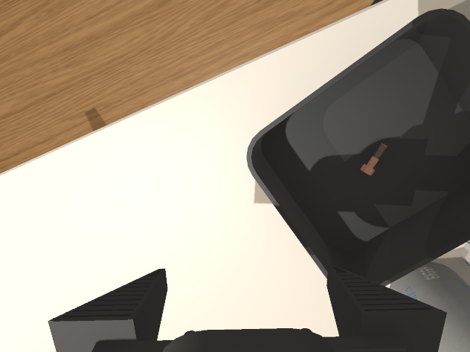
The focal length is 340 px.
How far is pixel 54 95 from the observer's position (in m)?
1.274

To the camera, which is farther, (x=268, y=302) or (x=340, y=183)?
(x=268, y=302)

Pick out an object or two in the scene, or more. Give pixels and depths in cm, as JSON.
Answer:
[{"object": "bin", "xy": [423, 162], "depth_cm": 23.0}, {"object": "bolt", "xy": [373, 161], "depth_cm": 22.9}, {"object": "can", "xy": [465, 325], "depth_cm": 17.1}]

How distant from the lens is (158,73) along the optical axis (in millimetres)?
1193

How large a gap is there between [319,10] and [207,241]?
102.4 cm

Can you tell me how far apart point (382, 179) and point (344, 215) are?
0.037 meters

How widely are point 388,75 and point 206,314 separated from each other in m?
0.230

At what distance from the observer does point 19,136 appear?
133.0 cm

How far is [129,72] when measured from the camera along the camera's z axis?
3.967 ft

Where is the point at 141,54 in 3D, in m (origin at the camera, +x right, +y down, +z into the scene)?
(-0.325, -0.421, 1.190)

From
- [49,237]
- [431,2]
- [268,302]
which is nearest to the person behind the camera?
[431,2]

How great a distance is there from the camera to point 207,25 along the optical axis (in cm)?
113.3

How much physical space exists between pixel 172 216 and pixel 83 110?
3.762 ft

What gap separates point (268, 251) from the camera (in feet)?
0.867

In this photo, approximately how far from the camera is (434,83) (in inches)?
8.63

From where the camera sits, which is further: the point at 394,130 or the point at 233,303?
the point at 233,303

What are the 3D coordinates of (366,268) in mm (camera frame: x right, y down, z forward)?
(85, 59, 215)

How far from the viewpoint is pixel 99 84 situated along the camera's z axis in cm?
123.7
